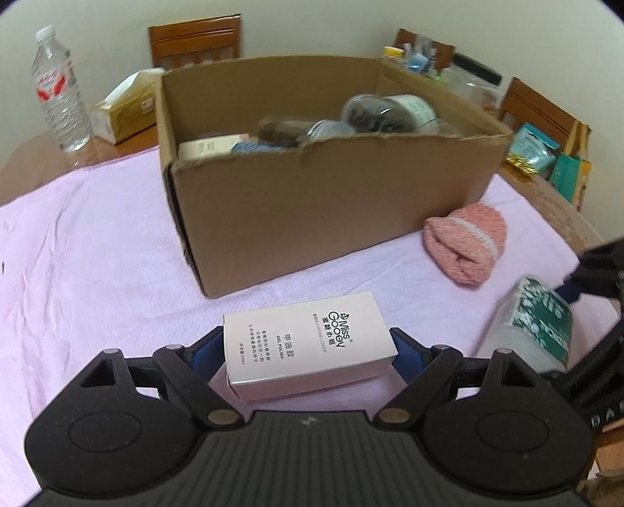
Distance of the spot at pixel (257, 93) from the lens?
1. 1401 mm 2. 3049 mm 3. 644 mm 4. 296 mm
4. 296 mm
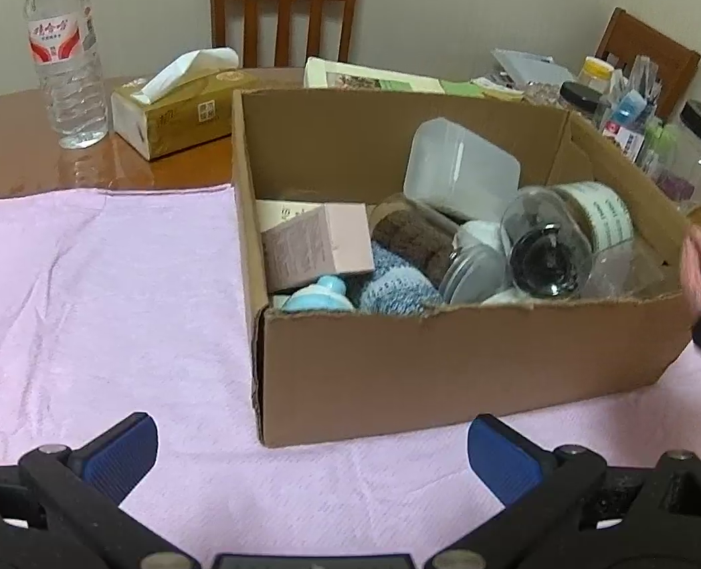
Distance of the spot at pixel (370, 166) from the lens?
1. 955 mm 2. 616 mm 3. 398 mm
3. 398 mm
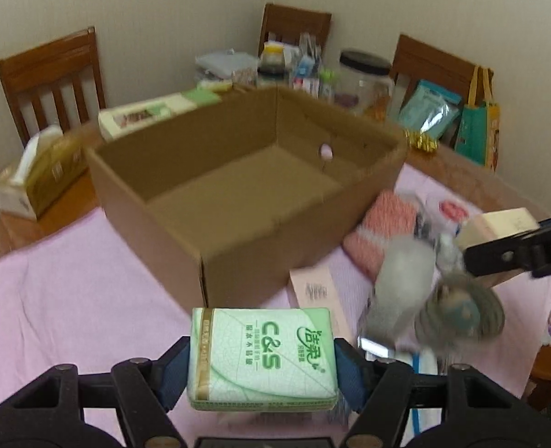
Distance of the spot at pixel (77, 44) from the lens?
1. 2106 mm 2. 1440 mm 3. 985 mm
3. 985 mm
